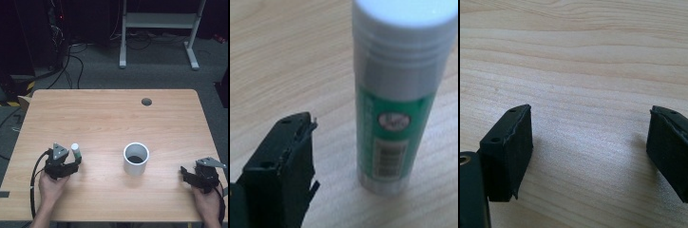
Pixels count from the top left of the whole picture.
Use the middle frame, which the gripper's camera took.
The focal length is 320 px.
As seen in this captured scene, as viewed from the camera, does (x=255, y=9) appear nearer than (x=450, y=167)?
No

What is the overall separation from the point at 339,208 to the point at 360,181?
0.016m

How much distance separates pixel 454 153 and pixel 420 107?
7.5 centimetres

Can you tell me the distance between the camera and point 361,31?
0.074 metres

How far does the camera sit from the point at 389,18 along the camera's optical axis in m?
0.067

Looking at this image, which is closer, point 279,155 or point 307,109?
point 279,155

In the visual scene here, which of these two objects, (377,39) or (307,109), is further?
(307,109)

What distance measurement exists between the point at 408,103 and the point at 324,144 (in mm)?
80

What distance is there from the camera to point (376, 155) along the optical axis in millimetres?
114

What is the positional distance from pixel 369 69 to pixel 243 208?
0.044 metres

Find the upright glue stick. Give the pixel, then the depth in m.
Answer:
(401, 81), 0.079 m

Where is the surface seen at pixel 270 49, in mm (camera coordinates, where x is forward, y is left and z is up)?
(199, 45, 40)

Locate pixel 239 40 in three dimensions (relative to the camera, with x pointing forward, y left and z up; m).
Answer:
(0.204, 0.065, 0.046)

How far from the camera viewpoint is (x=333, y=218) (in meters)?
0.140

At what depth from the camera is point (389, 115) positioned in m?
0.092

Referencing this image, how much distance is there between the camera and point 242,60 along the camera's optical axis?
0.194m

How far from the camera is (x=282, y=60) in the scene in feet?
0.633

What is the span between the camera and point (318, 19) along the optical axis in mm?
213
